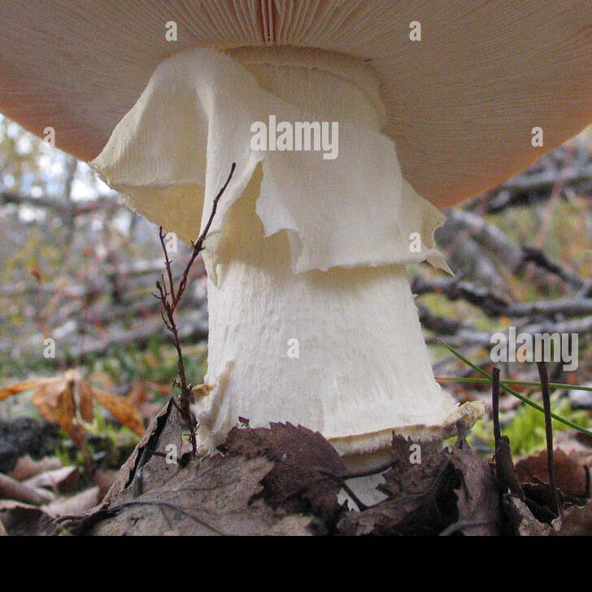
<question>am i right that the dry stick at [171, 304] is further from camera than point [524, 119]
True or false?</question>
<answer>false</answer>
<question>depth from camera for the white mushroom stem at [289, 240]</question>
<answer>Depth: 22.6 cm.</answer>
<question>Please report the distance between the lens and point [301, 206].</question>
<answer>Roughly 23.0 cm.</answer>
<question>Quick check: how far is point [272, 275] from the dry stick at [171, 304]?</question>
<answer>Around 2.8 cm, point to point.</answer>
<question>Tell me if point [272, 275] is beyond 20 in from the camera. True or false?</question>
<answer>false</answer>
